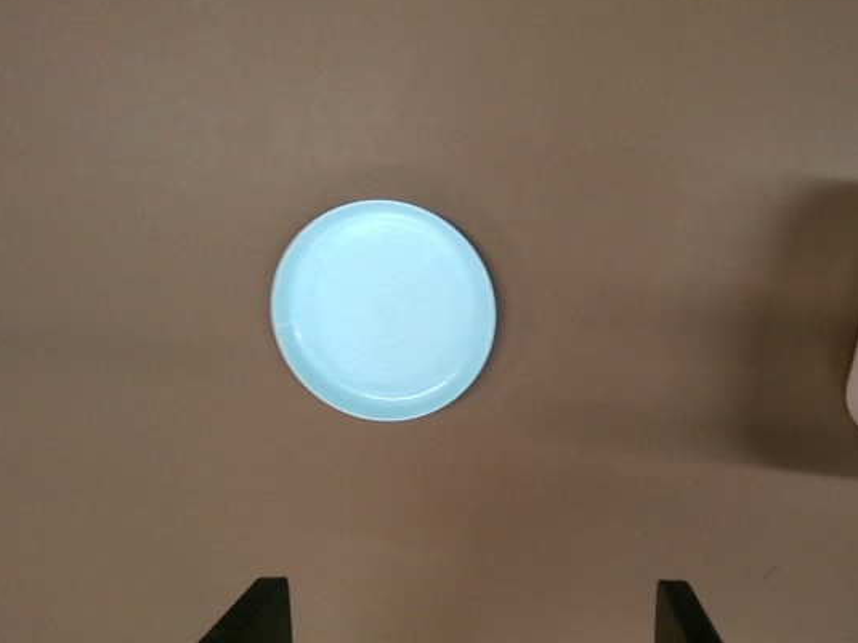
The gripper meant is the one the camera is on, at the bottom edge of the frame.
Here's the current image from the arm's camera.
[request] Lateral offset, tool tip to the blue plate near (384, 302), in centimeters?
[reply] That's 9.9 cm to the left.
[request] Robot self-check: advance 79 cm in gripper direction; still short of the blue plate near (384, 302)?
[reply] no
